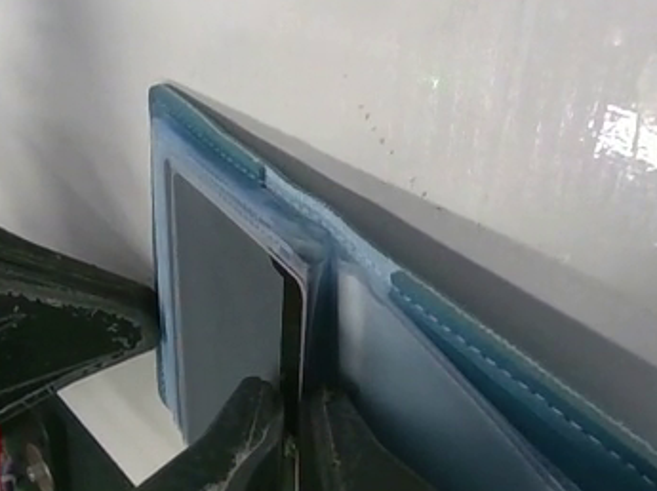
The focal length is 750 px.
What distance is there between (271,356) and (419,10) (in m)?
0.071

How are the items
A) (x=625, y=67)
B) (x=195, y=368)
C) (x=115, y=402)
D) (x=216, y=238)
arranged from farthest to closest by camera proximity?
(x=115, y=402)
(x=195, y=368)
(x=216, y=238)
(x=625, y=67)

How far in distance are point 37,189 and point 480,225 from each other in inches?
8.17

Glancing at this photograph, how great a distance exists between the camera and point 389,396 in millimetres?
131

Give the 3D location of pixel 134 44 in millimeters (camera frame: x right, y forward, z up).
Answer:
(-50, 196, 52)

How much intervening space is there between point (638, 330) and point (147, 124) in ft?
0.458

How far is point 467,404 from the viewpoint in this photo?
11.6 cm

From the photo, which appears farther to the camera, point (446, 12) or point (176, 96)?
point (176, 96)

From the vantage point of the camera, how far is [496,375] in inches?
4.47

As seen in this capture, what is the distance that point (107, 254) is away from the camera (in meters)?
0.245

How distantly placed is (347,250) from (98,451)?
0.221 metres

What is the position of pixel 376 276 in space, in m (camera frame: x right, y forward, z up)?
(0.008, 0.130, -0.006)

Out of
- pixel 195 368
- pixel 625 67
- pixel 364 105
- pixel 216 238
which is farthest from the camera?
pixel 195 368

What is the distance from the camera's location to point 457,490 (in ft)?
0.398

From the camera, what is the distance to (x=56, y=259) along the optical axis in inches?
8.12

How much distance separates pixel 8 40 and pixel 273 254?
0.173 metres

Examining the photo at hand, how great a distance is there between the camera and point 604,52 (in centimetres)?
10.1

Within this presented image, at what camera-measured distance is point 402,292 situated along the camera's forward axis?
126 millimetres

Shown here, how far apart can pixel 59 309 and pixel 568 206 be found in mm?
144

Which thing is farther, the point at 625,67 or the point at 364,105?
the point at 364,105

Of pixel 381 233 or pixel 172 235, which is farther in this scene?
pixel 172 235

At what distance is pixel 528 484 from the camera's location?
11.0 cm

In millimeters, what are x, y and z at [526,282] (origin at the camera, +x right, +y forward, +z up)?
(31, 119, -6)
